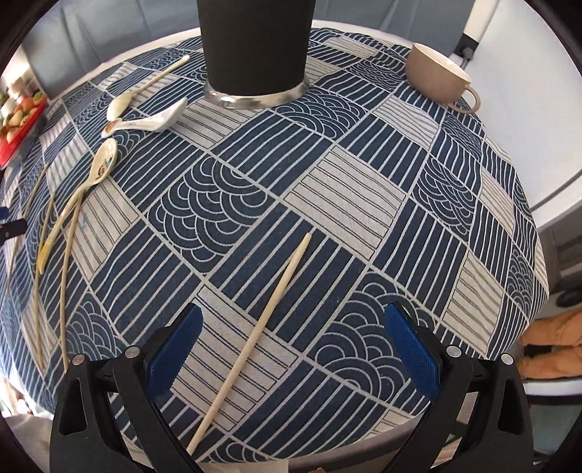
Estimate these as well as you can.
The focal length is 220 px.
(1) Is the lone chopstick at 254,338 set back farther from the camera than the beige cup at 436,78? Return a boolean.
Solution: False
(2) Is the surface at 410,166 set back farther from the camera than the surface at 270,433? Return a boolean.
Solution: True
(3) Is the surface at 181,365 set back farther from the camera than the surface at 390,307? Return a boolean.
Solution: False
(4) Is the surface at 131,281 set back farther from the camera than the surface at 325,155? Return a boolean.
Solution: False
